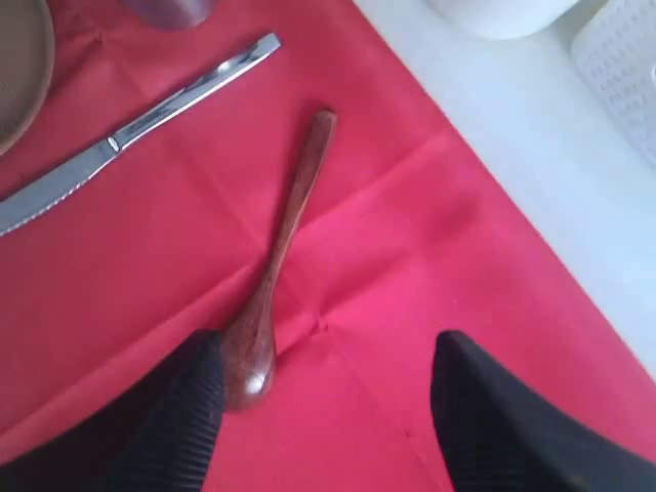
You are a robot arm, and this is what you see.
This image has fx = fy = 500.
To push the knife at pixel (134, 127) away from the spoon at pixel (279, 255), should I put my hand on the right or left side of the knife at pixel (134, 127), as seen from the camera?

Right.

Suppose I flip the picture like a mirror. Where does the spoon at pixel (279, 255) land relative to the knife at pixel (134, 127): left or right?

Left.

